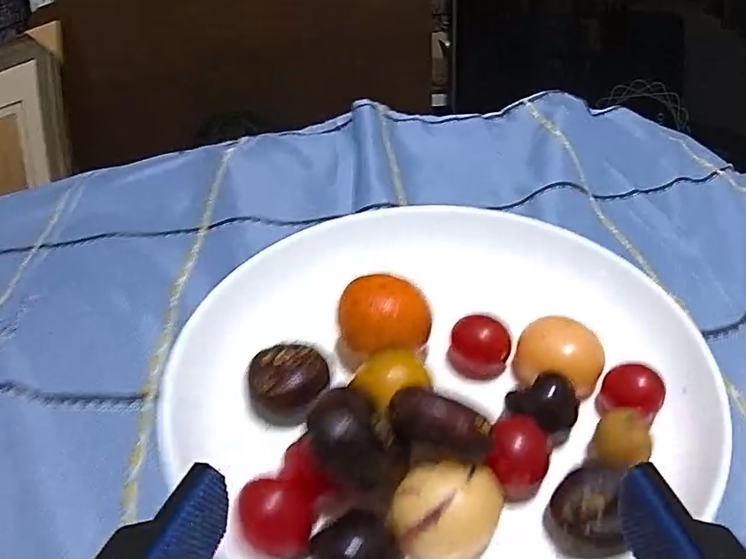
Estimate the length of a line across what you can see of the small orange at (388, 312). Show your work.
Real span ≈ 4.2 cm
Edges: (337, 317), (430, 308)
Span in the image = sqrt((430 - 337)^2 + (317 - 308)^2) = 93 px
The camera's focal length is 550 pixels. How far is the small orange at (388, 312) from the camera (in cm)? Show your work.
Distance from the camera = focal length * real span / span in the image = 550 * 4.2 / 93 = 24.8 cm
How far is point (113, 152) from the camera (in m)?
1.036
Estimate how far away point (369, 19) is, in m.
1.033
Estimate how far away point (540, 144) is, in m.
0.459
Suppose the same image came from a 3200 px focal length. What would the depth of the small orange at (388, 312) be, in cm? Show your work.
Distance from the camera = focal length * real span / span in the image = 3200 * 4.2 / 93 = 144.5 cm
